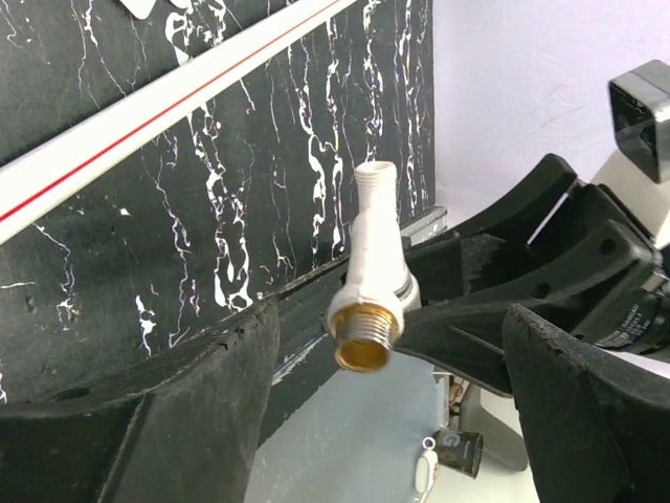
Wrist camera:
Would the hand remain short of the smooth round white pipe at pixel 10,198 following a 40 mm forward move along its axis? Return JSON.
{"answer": true}
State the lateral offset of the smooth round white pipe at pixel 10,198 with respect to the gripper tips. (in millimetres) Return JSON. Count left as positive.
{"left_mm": 162}
